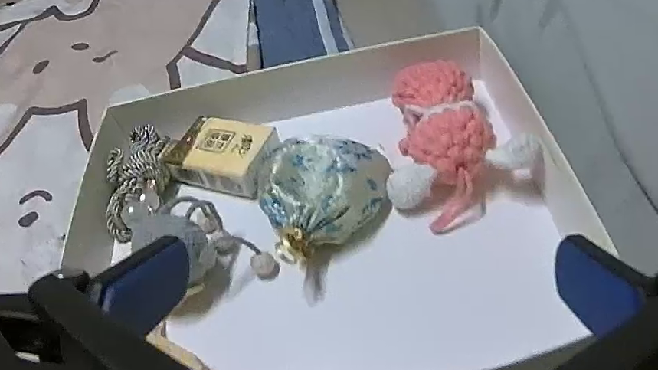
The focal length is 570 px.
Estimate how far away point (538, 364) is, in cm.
24.0
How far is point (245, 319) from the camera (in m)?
0.319
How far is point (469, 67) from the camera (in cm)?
46.0
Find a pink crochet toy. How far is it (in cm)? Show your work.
Pixel: (451, 140)
Edge pixels: (390, 199), (478, 106)
Span in the image = √((478 - 390)² + (199 - 106)²) = 128 px
Actual span ≈ 8.2 cm
Distance = focal length × actual span / span in the image = 570 × 8.2 / 128 = 36.5 cm
